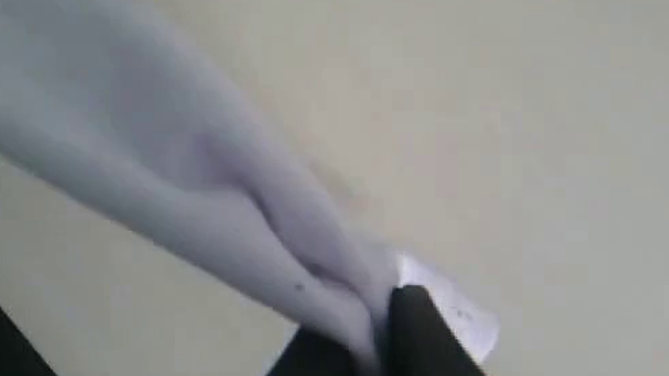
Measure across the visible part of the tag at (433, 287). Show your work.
True size ≈ 6.7 cm
Edge pixels: (398, 252), (492, 346)
Size in pixels = √((492 − 398)² + (346 − 252)²) = 133 px
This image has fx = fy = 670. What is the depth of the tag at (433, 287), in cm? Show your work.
Distance from the camera = focal length × true size ÷ size in pixels = 670 × 6.7 ÷ 133 = 33.8 cm
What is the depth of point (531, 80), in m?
0.368
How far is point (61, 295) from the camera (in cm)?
34.1
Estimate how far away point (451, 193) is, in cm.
35.5
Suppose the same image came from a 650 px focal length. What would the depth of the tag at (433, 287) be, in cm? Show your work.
Distance from the camera = focal length × true size ÷ size in pixels = 650 × 6.7 ÷ 133 = 32.7 cm
